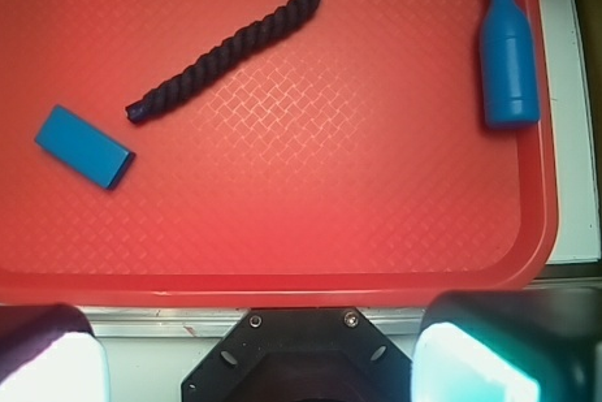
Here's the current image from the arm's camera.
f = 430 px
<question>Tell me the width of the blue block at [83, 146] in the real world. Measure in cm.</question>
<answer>Approx. 3.2 cm.</answer>
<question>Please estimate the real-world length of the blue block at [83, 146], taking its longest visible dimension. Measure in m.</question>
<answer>Approx. 0.065 m.</answer>
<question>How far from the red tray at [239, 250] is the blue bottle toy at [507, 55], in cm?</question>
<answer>Approx. 22.6 cm.</answer>
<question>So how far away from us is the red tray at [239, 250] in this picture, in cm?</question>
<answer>Approx. 29.8 cm.</answer>
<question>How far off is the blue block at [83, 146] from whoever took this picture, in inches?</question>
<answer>Approx. 11.6 in.</answer>
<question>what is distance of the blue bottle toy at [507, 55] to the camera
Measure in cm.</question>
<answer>Approx. 28.2 cm.</answer>
